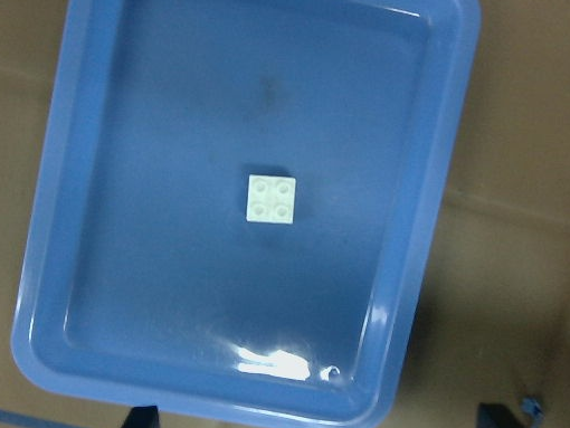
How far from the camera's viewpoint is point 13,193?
0.37 meters

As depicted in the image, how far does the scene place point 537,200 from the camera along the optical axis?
39.8cm

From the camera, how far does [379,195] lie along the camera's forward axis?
387 mm

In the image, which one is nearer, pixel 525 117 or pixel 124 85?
pixel 124 85

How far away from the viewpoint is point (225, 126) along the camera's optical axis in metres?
0.38

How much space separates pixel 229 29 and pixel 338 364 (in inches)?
10.27

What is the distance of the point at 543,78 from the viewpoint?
392 mm

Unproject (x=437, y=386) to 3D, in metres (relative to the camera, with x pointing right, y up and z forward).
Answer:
(0.120, -0.135, 0.404)

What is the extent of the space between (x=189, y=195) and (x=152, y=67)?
9.4 centimetres

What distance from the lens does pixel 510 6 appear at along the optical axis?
386 millimetres

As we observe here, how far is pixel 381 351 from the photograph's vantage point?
14.52 inches

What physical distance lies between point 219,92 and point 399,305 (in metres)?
0.20

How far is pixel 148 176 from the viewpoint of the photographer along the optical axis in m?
0.37

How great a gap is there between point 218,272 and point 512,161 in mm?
238

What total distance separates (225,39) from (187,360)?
0.769 ft

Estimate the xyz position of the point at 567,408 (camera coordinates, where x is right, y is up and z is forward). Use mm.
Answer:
(226, -156, 412)

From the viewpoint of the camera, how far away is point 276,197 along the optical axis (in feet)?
1.21

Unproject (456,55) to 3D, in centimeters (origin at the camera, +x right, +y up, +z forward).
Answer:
(11.7, 10.8, 35.5)

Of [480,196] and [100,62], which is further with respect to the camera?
[480,196]

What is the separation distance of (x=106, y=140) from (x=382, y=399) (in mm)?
270

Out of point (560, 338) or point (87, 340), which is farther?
point (560, 338)
